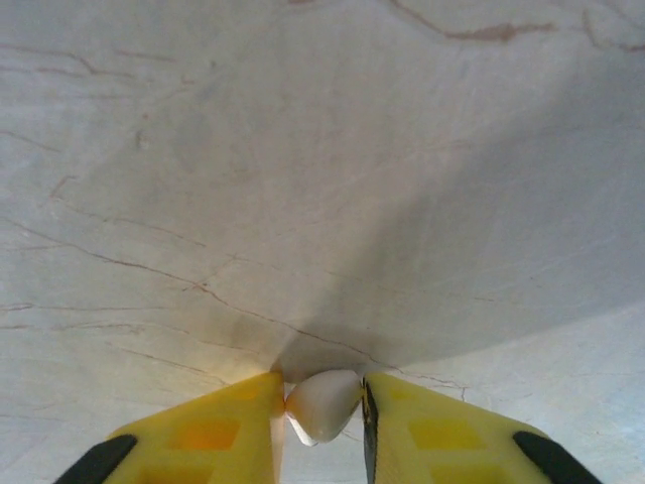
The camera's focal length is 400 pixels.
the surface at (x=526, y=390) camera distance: 11.5 centimetres.
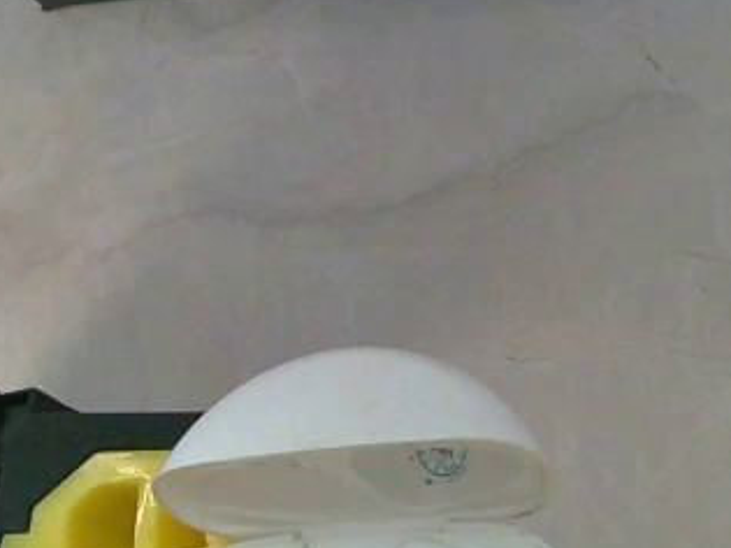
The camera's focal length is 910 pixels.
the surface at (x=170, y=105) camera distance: 46.0 centimetres.
